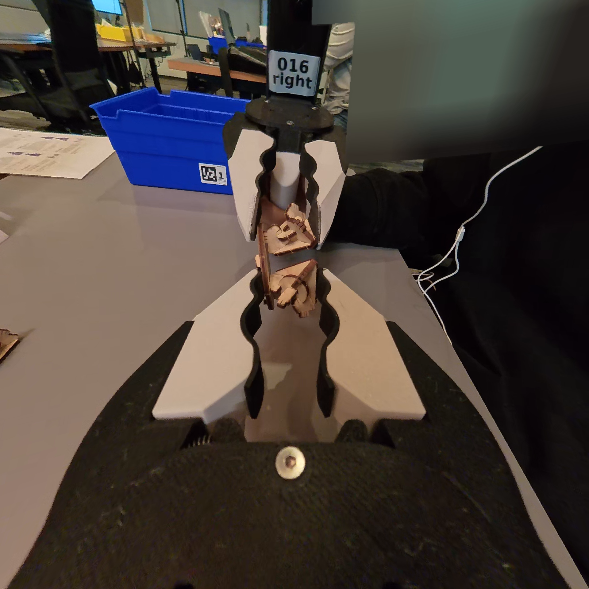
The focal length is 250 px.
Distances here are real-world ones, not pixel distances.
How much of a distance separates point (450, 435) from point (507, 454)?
0.180 meters

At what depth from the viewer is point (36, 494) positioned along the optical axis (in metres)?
0.133

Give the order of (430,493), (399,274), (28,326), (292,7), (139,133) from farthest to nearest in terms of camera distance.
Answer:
(139,133)
(399,274)
(28,326)
(292,7)
(430,493)

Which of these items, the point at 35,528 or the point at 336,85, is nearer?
the point at 35,528

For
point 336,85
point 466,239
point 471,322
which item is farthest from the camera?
point 336,85

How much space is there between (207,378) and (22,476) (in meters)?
0.162

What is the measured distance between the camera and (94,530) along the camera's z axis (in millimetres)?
41

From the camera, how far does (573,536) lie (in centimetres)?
15.7

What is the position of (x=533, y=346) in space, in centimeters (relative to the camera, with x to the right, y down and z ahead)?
(19.1, 4.2, 19.7)

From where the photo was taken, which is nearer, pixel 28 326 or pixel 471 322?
pixel 28 326

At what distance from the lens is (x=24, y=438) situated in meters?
0.150

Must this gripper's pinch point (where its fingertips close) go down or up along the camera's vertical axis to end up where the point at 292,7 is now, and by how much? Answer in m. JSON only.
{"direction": "up", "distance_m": 0.170}

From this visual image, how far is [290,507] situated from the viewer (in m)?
0.044

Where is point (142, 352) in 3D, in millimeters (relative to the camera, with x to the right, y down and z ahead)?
(-122, 47, 198)

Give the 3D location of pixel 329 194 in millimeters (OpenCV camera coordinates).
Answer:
(21, -61, 150)

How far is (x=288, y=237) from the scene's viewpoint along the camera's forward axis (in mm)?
132

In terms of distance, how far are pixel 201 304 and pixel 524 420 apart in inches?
11.18

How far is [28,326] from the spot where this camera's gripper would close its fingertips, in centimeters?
22.7

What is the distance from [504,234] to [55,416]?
38.1cm

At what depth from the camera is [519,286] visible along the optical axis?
0.215m

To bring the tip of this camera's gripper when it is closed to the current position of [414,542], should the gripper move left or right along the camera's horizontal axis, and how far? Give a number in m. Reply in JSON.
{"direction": "right", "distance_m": 0.020}

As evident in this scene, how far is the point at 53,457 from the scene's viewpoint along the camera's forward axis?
14.5cm

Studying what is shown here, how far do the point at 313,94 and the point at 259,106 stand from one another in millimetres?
49

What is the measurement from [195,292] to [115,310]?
70mm

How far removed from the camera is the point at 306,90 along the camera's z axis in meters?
0.206

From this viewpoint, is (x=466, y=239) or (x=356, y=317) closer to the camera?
(x=356, y=317)

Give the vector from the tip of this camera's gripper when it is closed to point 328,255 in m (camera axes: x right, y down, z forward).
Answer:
(0.044, -0.036, 0.169)
